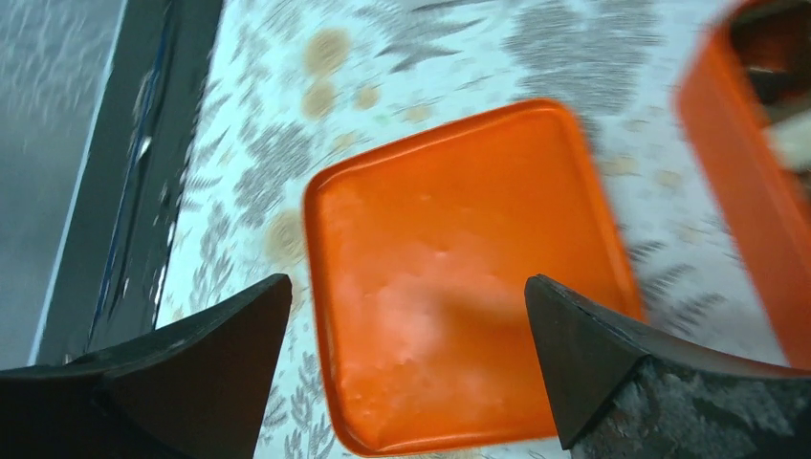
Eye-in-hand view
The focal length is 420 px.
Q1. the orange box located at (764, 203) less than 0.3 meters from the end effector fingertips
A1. Yes.

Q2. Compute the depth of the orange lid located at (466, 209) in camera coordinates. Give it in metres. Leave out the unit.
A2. 0.259

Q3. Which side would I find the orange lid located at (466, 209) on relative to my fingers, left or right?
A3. right

